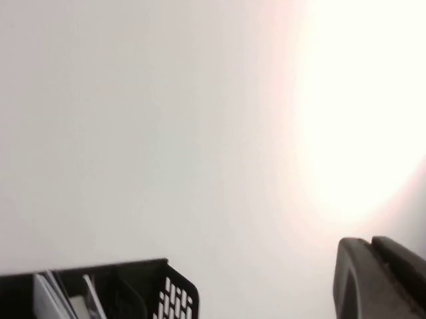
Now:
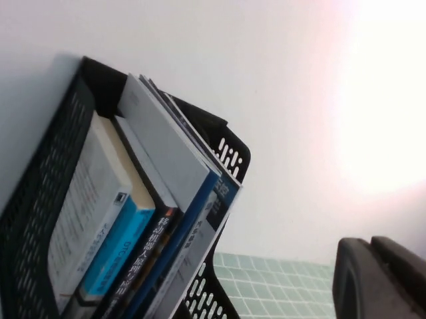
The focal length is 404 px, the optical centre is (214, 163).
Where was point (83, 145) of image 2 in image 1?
out of view
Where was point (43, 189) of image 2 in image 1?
out of view
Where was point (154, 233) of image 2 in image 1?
out of view
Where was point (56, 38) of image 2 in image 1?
out of view
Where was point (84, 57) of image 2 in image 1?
out of view
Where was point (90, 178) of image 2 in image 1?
out of view
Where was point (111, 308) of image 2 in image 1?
out of view
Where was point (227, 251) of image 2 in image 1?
out of view
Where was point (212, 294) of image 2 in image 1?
out of view
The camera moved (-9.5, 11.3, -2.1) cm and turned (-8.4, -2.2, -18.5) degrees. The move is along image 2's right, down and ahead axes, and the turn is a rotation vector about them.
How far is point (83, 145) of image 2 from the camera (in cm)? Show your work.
Same point in image 1: out of view, so can't triangulate
Depth by eye ≈ 42.4 cm
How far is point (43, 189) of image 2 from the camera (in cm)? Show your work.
Same point in image 1: out of view, so can't triangulate
Depth by eye ≈ 48.5 cm
